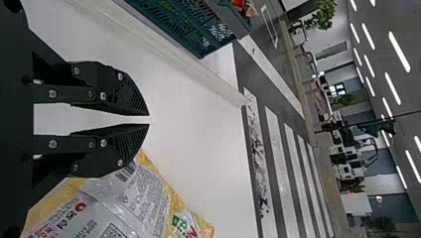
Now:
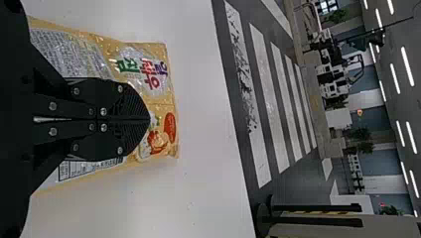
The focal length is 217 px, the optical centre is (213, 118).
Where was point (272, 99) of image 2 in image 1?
[285, 181]
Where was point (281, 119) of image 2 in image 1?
[294, 202]
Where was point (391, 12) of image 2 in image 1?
[398, 103]
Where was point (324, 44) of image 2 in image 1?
[335, 125]
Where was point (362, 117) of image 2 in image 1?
[383, 204]
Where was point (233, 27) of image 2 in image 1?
[250, 110]
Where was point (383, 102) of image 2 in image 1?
[404, 189]
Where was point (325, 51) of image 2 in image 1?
[336, 131]
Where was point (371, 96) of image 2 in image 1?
[390, 181]
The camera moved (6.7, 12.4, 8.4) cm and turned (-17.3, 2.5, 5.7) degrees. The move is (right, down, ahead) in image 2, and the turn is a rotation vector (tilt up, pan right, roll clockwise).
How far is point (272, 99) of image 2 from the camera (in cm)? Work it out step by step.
Same point in image 1: (285, 181)
Lens distortion: small
With the camera's turn undone = (285, 181) rotated by (17.3, -2.5, -5.7) degrees = (275, 107)
Shift in y = 107 - 99 = 8 px, too small to triangulate
Depth ≈ 339.0 cm
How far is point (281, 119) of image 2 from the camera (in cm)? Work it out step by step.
Same point in image 1: (294, 202)
Lens distortion: small
With the camera's turn undone = (294, 202) rotated by (17.3, -2.5, -5.7) degrees = (283, 125)
Shift in y = 125 - 119 = 6 px, too small to triangulate
Depth ≈ 358.1 cm
